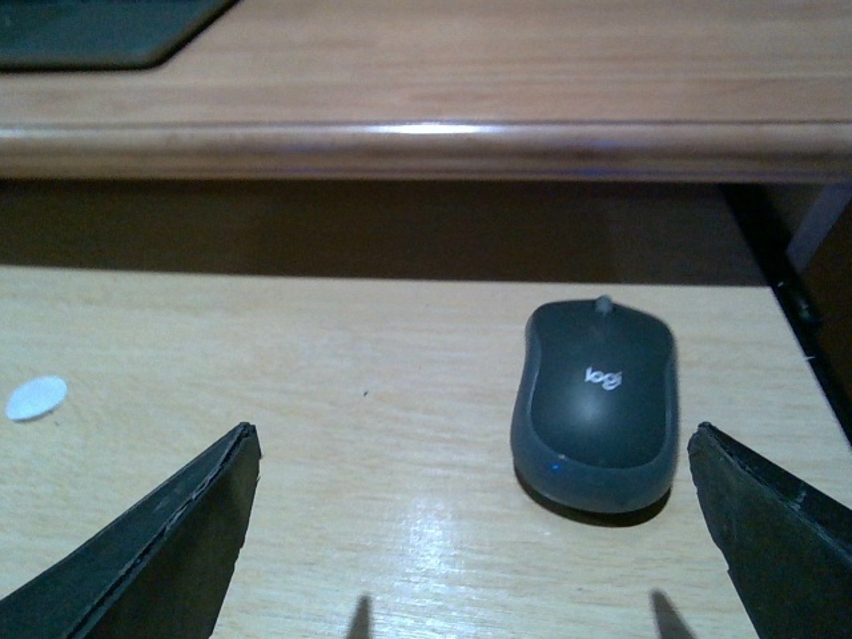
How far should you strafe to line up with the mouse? right 4.5 cm
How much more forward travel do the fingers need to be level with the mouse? 5.1 cm
